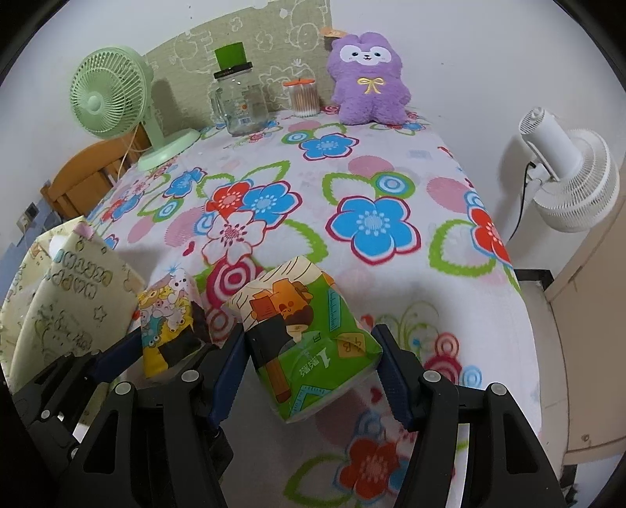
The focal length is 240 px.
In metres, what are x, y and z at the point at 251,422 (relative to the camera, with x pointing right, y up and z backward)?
(-0.036, -0.093, -0.121)

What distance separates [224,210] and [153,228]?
106 mm

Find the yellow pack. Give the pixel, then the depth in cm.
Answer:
[168, 321], 13.7 cm

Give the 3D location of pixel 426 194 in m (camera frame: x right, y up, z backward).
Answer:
(0.119, 0.075, -0.219)

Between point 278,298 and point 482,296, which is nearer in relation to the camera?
point 278,298

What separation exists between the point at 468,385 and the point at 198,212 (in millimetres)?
304

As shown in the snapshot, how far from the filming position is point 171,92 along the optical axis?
0.422 meters

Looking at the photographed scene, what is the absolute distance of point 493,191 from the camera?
542 mm

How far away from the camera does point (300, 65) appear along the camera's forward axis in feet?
1.256

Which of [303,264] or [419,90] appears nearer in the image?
[303,264]

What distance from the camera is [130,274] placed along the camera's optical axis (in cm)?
17.4

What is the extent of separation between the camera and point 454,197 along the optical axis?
0.696 feet

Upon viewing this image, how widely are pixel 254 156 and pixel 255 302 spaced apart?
0.927 feet

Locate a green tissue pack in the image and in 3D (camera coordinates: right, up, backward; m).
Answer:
[305, 336], at (-0.002, -0.032, -0.110)

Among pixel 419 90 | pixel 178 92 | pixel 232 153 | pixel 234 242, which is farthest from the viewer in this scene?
pixel 178 92

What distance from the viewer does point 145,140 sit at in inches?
20.30

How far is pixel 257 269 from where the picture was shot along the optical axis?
18.9 cm

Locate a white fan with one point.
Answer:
[567, 172]

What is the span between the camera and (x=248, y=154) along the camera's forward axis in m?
0.332

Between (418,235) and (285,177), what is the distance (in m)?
0.166
